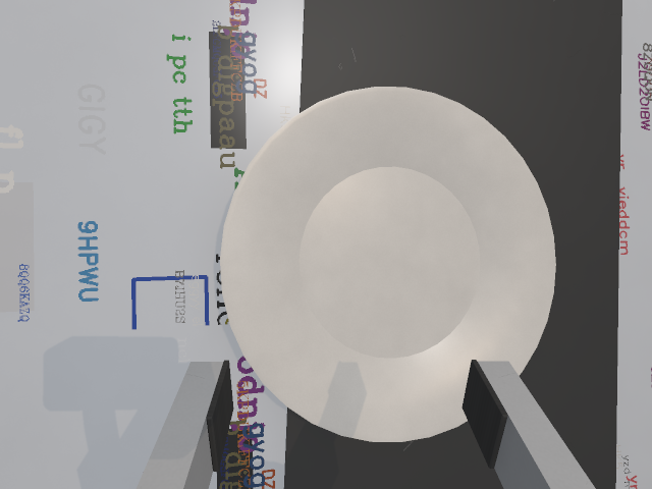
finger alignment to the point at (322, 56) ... left 0.6 cm and up 11.3 cm
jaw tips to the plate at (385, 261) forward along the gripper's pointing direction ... 11.4 cm
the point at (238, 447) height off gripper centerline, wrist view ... down 10.1 cm
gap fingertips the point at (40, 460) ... 18.9 cm
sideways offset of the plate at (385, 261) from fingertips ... right 3.2 cm
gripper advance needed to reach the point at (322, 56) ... 16.5 cm
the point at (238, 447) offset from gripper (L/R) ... left 5.8 cm
